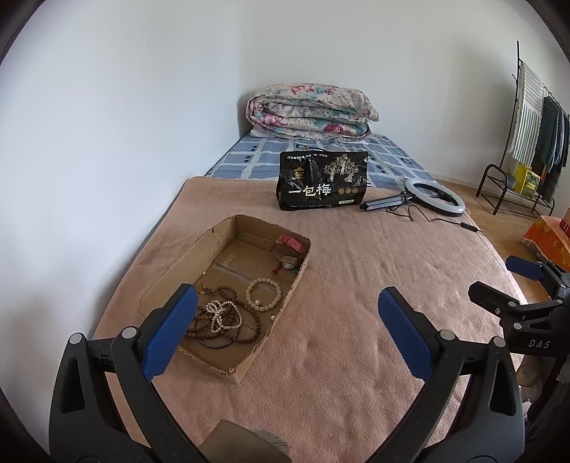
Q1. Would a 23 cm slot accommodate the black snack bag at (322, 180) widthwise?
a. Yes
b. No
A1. a.

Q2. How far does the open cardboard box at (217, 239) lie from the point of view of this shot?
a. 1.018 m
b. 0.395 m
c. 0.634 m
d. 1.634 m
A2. b.

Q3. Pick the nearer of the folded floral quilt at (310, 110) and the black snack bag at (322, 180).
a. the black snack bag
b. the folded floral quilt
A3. a.

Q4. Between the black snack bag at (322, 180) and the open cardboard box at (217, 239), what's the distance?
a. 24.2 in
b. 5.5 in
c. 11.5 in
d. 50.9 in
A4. c.

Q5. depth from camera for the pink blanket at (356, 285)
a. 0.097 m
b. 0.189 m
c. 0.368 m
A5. c.

